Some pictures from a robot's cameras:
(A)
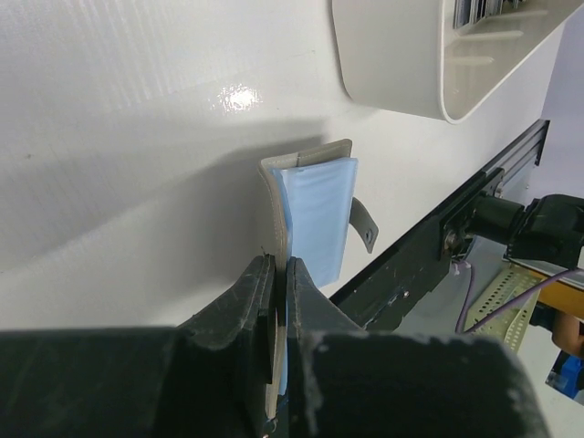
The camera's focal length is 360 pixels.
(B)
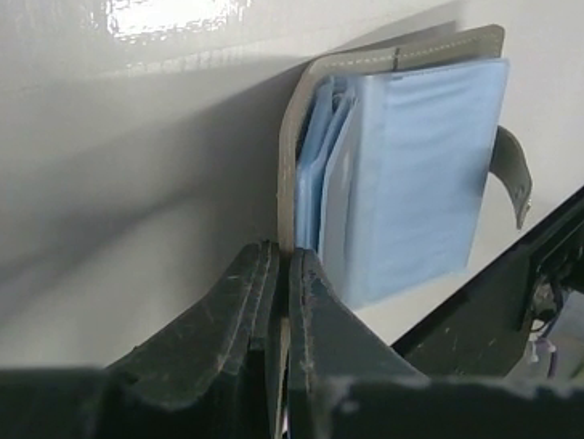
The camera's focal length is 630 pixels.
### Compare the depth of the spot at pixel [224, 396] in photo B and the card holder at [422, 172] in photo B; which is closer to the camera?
spot at pixel [224, 396] in photo B

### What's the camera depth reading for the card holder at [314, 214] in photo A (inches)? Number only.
8.4

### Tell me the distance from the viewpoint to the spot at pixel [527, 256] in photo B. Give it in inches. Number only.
17.4

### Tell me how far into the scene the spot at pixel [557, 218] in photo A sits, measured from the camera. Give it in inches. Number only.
17.2

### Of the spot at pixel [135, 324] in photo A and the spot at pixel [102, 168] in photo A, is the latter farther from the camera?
No.

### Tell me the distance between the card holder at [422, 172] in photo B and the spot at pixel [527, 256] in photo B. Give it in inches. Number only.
10.0

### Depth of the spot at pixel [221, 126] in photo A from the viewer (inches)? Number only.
7.8

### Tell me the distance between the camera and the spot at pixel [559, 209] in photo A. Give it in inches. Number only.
17.5

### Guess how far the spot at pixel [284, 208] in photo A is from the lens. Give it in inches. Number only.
5.6

